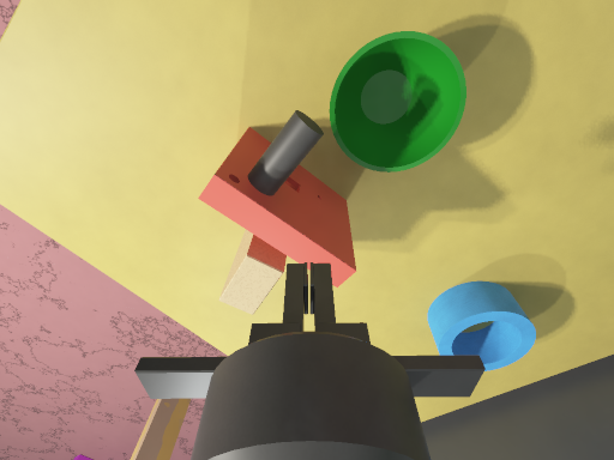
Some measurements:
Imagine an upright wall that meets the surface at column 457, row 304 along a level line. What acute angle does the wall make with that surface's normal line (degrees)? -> 90
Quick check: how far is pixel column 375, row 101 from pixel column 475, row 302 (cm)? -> 24.4
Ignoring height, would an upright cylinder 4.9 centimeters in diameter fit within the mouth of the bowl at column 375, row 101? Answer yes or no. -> yes
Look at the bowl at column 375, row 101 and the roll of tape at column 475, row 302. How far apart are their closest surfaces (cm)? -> 19.1
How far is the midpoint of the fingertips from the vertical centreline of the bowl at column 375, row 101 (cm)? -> 8.0
